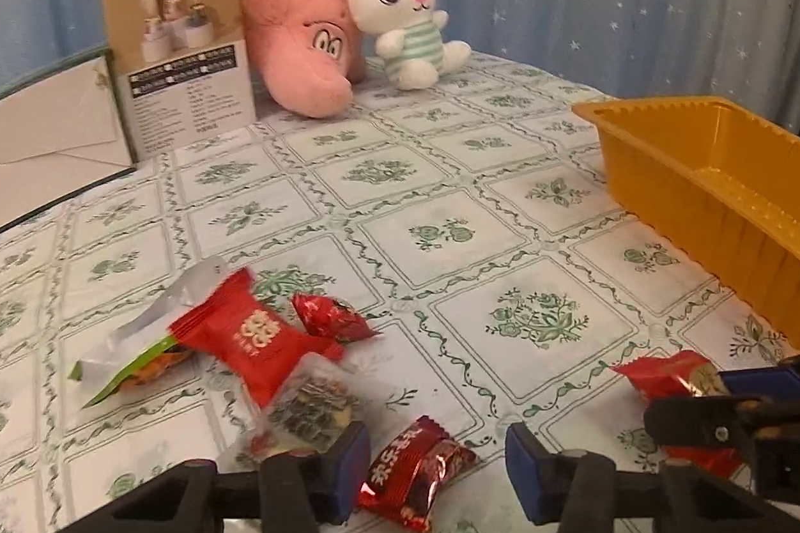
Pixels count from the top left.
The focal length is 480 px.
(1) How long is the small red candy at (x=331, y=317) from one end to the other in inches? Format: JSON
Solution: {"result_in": 1.6}
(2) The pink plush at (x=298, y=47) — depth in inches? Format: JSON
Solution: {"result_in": 16.0}
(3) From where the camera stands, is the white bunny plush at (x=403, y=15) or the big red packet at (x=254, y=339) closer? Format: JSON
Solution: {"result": "big red packet"}
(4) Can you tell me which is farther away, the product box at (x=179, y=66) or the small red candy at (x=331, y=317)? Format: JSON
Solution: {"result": "product box"}
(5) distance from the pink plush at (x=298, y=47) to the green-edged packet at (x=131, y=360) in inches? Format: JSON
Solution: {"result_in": 14.4}
